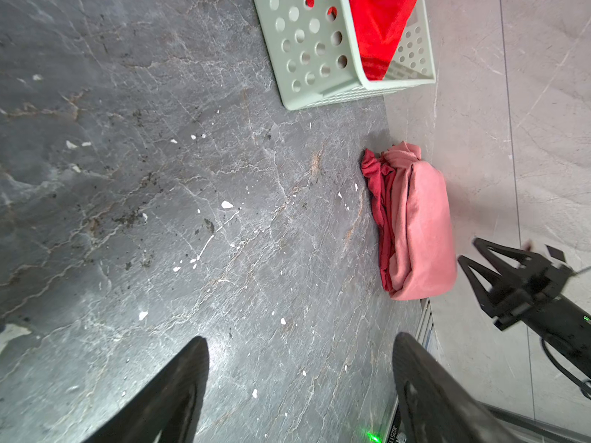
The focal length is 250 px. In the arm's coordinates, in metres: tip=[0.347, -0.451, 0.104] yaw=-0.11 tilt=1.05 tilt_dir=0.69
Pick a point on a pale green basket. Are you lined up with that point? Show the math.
Pale green basket: at (313, 57)
Where the gripper would land if it went straight down: (186, 323)
Offset right in the image ~ 0.055 m
Offset up in the image ~ 0.178 m
Image right, in the arm's axes = (cos(yaw), sin(yaw)) = (cos(-0.11), sin(-0.11)) = (0.994, -0.110)
Image up, in the arm's axes = (-sin(yaw), cos(yaw)) = (0.110, 0.994)
Move = offset right * image right + offset up * image up = 0.055 * (0.994, -0.110) + 0.178 * (0.110, 0.994) = (0.074, 0.171) m
Goal = tip + move = (0.347, -0.451) + (0.074, 0.171) = (0.421, -0.280) m
Distance to move = sqrt(0.074**2 + 0.171**2) = 0.186 m
Lined up (within 0.02 m)? 0.186 >= 0.02, so no
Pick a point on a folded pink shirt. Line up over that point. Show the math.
Folded pink shirt: at (423, 230)
Where the gripper would land if it went straight down: (186, 323)
Offset right in the image ~ 0.306 m
Offset up in the image ~ 0.077 m
Image right, in the arm's axes = (cos(yaw), sin(yaw)) = (cos(-0.11), sin(-0.11)) = (0.994, -0.110)
Image up, in the arm's axes = (-sin(yaw), cos(yaw)) = (0.110, 0.994)
Move = offset right * image right + offset up * image up = 0.306 * (0.994, -0.110) + 0.077 * (0.110, 0.994) = (0.313, 0.043) m
Goal = tip + move = (0.347, -0.451) + (0.313, 0.043) = (0.660, -0.408) m
Distance to move = sqrt(0.313**2 + 0.043**2) = 0.316 m
Lined up before the move (within 0.02 m)? 0.316 >= 0.02, so no
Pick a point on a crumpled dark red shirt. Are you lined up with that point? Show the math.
Crumpled dark red shirt: at (379, 192)
Where the gripper would land if it went straight down: (186, 323)
Offset right in the image ~ 0.259 m
Offset up in the image ~ 0.128 m
Image right, in the arm's axes = (cos(yaw), sin(yaw)) = (cos(-0.11), sin(-0.11)) = (0.994, -0.110)
Image up, in the arm's axes = (-sin(yaw), cos(yaw)) = (0.110, 0.994)
Move = offset right * image right + offset up * image up = 0.259 * (0.994, -0.110) + 0.128 * (0.110, 0.994) = (0.272, 0.099) m
Goal = tip + move = (0.347, -0.451) + (0.272, 0.099) = (0.619, -0.352) m
Distance to move = sqrt(0.272**2 + 0.099**2) = 0.289 m
Lined up (within 0.02 m)? 0.289 >= 0.02, so no
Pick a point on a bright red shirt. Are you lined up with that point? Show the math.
Bright red shirt: at (377, 30)
Where the gripper would land if it went straight down: (186, 323)
Offset right in the image ~ 0.197 m
Offset up in the image ~ 0.314 m
Image right, in the arm's axes = (cos(yaw), sin(yaw)) = (cos(-0.11), sin(-0.11)) = (0.994, -0.110)
Image up, in the arm's axes = (-sin(yaw), cos(yaw)) = (0.110, 0.994)
Move = offset right * image right + offset up * image up = 0.197 * (0.994, -0.110) + 0.314 * (0.110, 0.994) = (0.230, 0.290) m
Goal = tip + move = (0.347, -0.451) + (0.230, 0.290) = (0.577, -0.161) m
Distance to move = sqrt(0.230**2 + 0.290**2) = 0.370 m
Lined up (within 0.02 m)? 0.370 >= 0.02, so no
